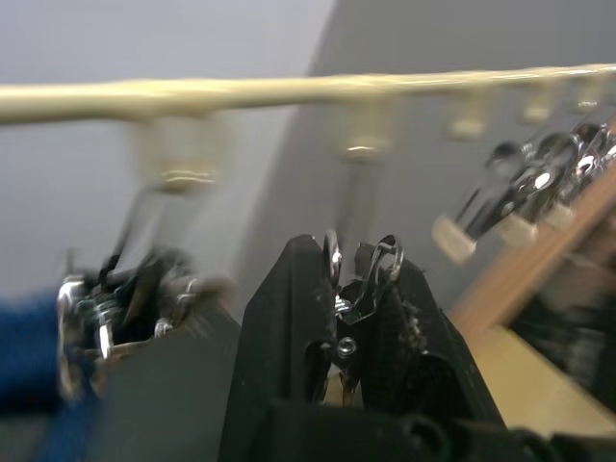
The metal clip located at x=343, y=306 appears at a camera distance of 0.079 meters.
The 3D distance between the metal clip located at x=343, y=306 and the surface at x=197, y=86 comes to 0.061 meters.
Seen from the camera, the surface at x=198, y=124 lies at a depth of 0.095 meters.
